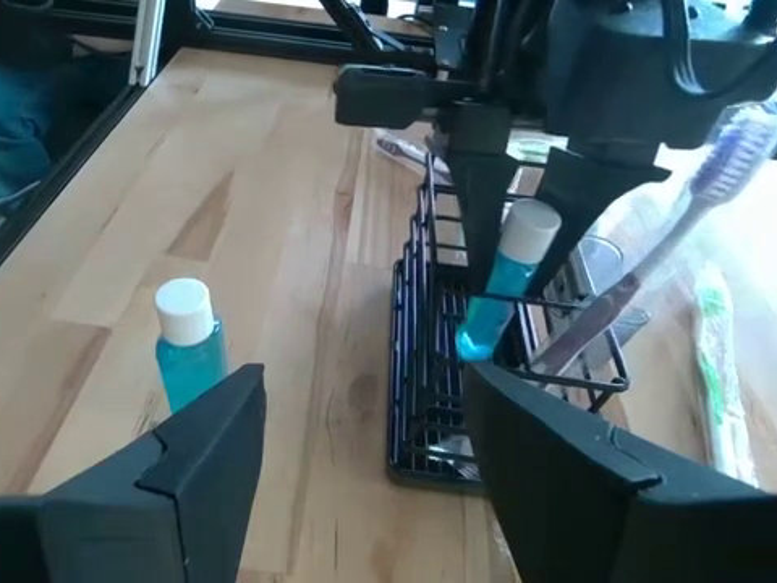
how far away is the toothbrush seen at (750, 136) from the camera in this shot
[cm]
Looks like 16.7 centimeters.
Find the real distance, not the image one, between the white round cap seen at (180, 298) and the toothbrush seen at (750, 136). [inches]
It comes to 8.3 inches.
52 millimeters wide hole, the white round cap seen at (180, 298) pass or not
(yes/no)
yes
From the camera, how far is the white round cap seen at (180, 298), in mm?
About 218 millimeters from the camera.
